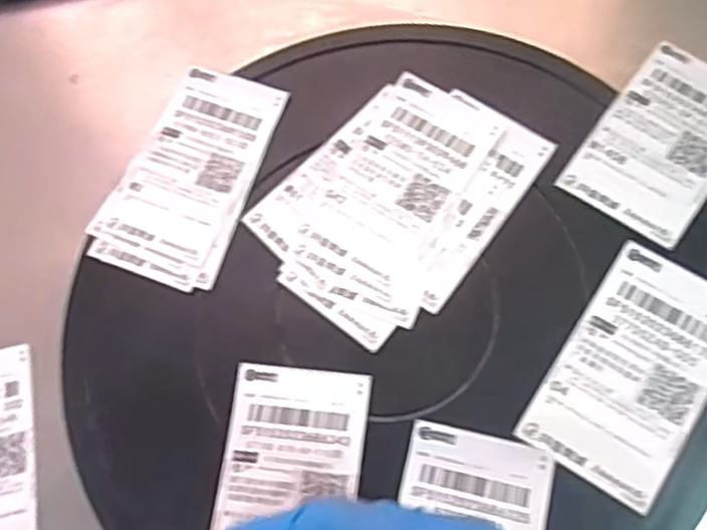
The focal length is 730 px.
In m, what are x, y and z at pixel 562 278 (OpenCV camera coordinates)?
(0.122, 0.008, 0.423)

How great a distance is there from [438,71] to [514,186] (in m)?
0.095

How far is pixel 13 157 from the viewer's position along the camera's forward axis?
0.533m

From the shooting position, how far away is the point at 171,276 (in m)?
0.461

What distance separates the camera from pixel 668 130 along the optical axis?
445 millimetres

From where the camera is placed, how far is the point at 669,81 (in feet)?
1.523

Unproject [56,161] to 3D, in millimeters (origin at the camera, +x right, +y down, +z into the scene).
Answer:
(-209, -73, 523)

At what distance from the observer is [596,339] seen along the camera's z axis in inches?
16.10

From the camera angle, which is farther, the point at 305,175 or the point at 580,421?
the point at 305,175

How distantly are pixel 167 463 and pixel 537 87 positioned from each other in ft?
1.055

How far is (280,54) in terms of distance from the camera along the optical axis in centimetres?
50.4

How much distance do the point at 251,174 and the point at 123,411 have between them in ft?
0.547

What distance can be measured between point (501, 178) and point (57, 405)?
308 mm

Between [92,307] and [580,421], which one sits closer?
[580,421]

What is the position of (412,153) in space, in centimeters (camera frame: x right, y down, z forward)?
(3.7, -7.1, 46.1)

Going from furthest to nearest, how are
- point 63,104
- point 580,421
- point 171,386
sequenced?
point 63,104 > point 171,386 > point 580,421

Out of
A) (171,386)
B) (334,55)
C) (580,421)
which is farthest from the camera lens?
(334,55)

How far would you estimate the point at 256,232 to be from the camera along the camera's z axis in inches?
18.19

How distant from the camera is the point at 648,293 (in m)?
0.412

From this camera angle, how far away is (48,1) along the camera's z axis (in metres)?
0.579

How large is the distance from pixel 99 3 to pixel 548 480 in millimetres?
471

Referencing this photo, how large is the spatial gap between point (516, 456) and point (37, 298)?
0.317 metres
